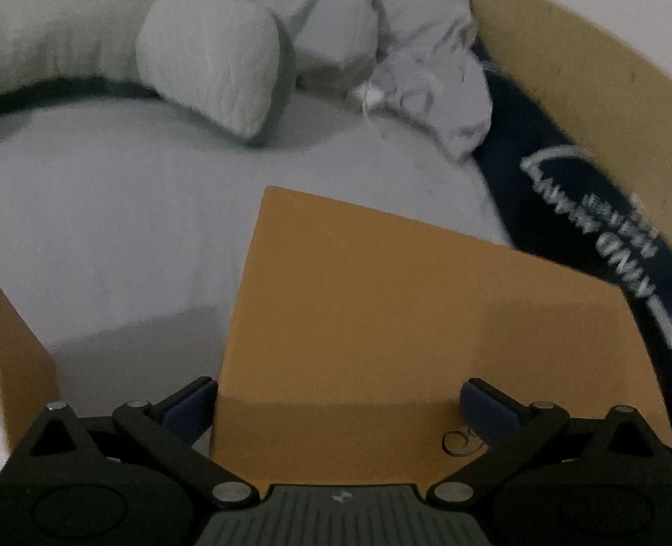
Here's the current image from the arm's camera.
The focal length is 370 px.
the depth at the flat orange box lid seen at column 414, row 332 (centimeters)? 15.0 centimeters
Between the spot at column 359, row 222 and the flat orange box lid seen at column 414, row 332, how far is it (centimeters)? 5.4 centimeters
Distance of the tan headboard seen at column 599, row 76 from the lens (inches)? 25.5 inches
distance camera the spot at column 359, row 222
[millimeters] 166 millimeters
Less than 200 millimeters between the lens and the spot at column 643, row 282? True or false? False
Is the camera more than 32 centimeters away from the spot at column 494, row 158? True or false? True
